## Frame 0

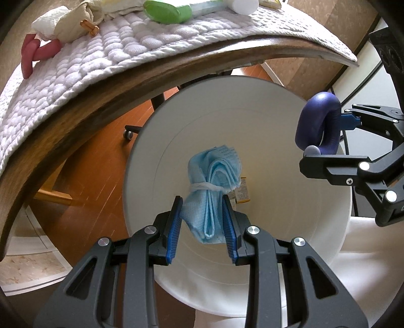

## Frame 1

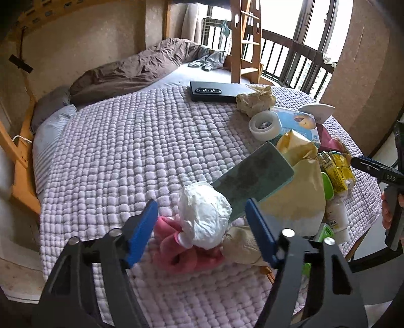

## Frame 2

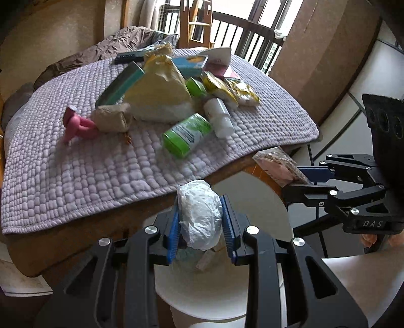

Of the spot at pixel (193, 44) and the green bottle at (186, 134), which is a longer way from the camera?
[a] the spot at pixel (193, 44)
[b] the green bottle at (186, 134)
[a] the spot at pixel (193, 44)

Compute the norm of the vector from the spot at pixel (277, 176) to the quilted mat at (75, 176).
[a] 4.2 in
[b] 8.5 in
[b] 8.5 in

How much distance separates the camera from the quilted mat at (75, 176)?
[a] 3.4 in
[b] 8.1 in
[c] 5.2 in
[c] 5.2 in

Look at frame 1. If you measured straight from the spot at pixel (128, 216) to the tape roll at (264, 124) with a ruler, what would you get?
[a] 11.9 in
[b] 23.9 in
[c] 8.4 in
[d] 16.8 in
[c] 8.4 in

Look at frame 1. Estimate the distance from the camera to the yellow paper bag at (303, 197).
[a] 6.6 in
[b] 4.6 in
[b] 4.6 in

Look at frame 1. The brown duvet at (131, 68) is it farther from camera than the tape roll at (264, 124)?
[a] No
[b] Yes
[b] Yes

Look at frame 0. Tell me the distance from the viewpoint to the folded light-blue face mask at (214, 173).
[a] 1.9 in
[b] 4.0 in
[b] 4.0 in

